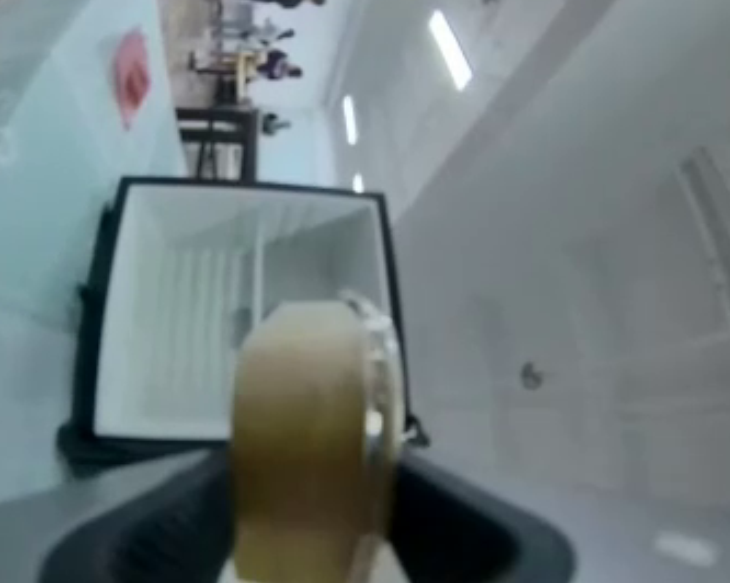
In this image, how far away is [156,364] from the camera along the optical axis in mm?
525

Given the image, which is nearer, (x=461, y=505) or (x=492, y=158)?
(x=461, y=505)

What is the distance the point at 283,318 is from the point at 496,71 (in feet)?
10.716

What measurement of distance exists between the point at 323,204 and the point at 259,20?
4.982 meters

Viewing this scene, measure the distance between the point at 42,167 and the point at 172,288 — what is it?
36.0cm

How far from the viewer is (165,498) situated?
63 mm

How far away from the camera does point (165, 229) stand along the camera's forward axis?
534 mm

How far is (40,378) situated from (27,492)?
0.420 feet

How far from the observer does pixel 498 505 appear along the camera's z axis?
0.233 ft

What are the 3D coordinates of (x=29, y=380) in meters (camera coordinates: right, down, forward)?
(-0.348, 0.097, 0.235)

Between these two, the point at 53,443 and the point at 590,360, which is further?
the point at 590,360

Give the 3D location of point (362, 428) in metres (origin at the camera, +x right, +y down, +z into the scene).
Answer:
(0.000, 0.043, 0.100)

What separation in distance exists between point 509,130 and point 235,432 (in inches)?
67.70

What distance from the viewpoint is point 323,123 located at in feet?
16.490

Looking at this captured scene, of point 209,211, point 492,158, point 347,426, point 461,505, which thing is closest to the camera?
point 461,505

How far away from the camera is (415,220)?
7.517ft

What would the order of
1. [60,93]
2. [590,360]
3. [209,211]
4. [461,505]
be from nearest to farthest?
1. [461,505]
2. [60,93]
3. [209,211]
4. [590,360]

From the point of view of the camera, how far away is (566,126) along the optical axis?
1.411 m

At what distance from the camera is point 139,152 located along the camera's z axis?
1.760 feet

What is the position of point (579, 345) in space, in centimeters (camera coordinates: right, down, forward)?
(145.9, 35.7, 208.9)

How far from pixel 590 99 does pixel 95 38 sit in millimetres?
1757

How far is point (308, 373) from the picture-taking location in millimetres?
101

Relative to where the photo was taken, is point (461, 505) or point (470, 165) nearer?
point (461, 505)
